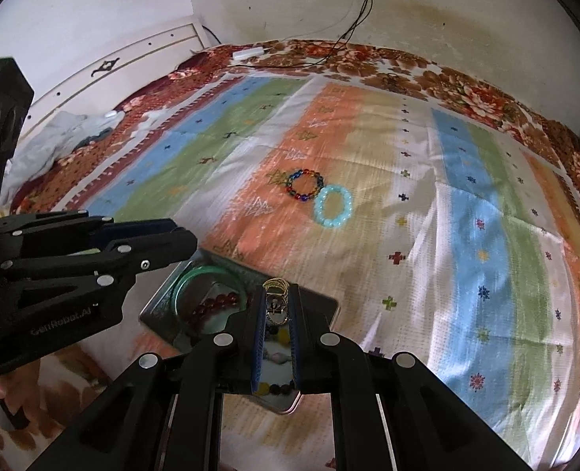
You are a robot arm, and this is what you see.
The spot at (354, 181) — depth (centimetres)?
35.3 centimetres

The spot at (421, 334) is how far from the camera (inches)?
7.9 inches

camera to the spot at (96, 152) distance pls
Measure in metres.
0.470 metres

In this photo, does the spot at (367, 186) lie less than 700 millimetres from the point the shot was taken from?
yes

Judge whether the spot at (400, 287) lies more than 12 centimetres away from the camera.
yes

